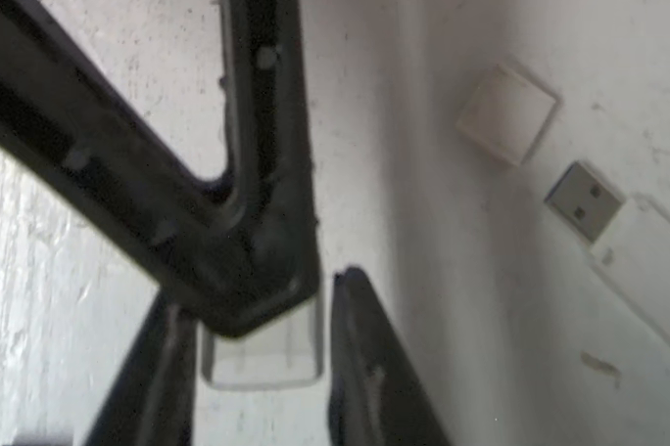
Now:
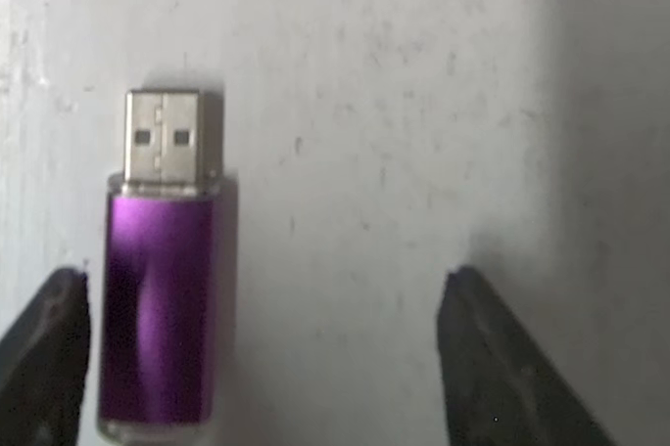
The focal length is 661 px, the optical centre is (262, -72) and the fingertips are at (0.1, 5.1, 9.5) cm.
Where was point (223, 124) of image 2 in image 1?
out of view
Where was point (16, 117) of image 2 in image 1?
out of view
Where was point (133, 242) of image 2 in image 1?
out of view
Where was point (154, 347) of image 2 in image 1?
out of view
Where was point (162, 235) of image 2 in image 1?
out of view
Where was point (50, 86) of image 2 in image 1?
out of view
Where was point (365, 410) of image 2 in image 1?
out of view
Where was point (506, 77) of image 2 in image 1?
[281, 434]
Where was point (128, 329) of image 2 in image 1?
out of view
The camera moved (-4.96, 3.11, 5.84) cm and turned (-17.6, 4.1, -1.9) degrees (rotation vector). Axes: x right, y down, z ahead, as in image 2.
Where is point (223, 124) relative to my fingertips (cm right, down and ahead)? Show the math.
Match in image 1: out of view, so can't triangulate
Estimated depth ≈ 10.8 cm
Right of the camera ≈ -0.6 cm
Down from the camera ≈ 3.0 cm
Offset = (right, down, depth) − fingertips = (-0.6, 3.0, 10.8) − (0.1, 5.1, 9.5) = (-0.7, -2.1, 1.3) cm
Between the fingers? no
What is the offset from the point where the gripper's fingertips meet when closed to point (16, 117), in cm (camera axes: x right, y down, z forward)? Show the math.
Match in image 1: out of view, so can't triangulate
Estimated depth ≈ 10.9 cm
Right of the camera ≈ -4.1 cm
Down from the camera ≈ 2.9 cm
Offset = (right, down, depth) − fingertips = (-4.1, 2.9, 10.9) − (0.1, 5.1, 9.5) = (-4.2, -2.2, 1.4) cm
Between the fingers? no
